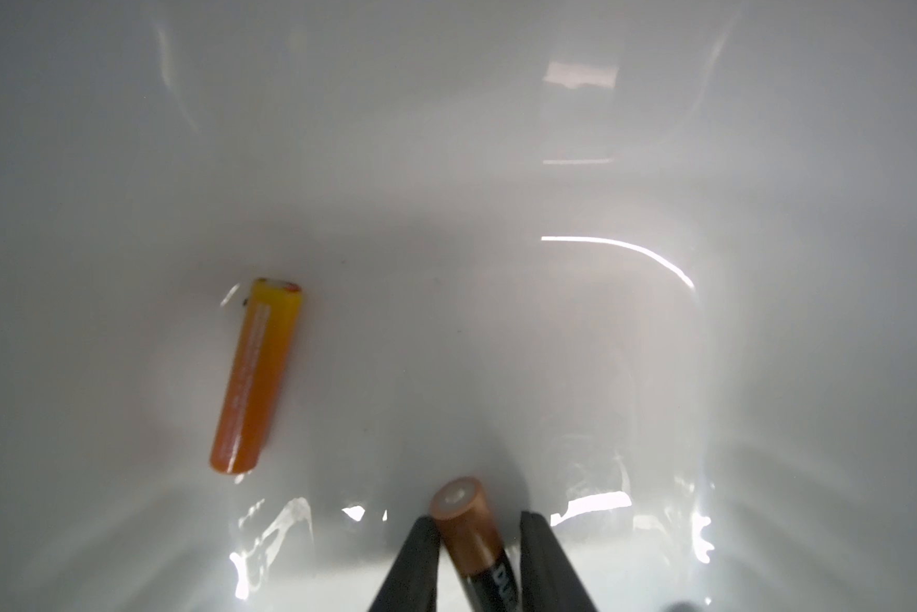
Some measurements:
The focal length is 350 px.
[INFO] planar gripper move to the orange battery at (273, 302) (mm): 45 left, 56 up
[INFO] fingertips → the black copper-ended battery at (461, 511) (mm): 16
